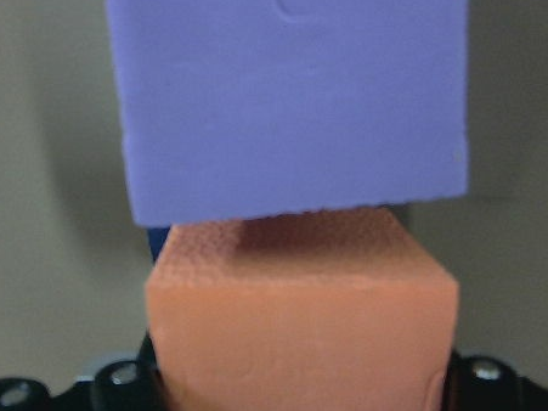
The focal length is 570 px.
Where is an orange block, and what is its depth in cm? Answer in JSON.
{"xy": [301, 327], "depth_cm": 10.7}
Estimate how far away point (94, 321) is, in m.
0.172
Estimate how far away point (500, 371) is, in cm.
10.8
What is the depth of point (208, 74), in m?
0.092
